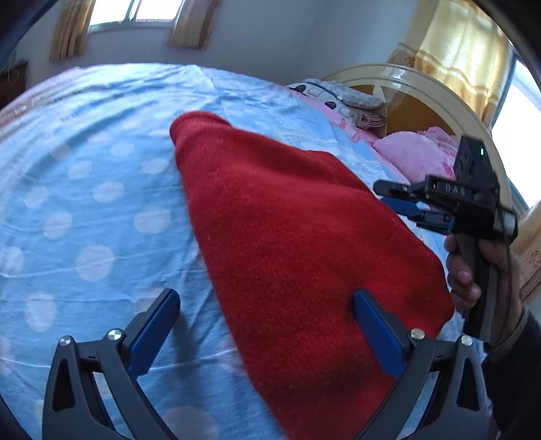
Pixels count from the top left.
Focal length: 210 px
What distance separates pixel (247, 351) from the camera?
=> Close to 9.4 cm.
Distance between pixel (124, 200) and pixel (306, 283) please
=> ~15.0 cm
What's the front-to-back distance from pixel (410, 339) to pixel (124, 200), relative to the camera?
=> My estimate is 8.3 cm.
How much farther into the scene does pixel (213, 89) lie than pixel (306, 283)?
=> 35.6 cm behind.
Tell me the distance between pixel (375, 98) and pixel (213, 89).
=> Best guess: 102.8 cm.
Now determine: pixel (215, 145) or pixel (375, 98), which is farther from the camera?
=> Pixel (375, 98) is farther.
